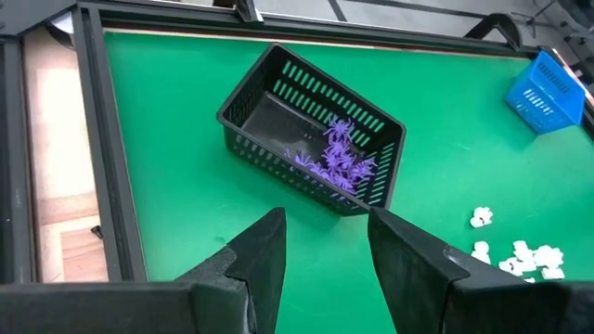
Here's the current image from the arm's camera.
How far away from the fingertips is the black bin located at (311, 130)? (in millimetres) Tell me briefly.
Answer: 212 millimeters.
